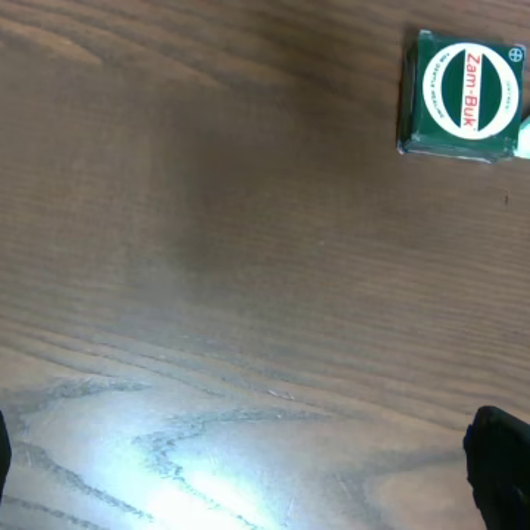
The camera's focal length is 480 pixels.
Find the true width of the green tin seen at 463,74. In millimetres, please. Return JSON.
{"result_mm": 65}
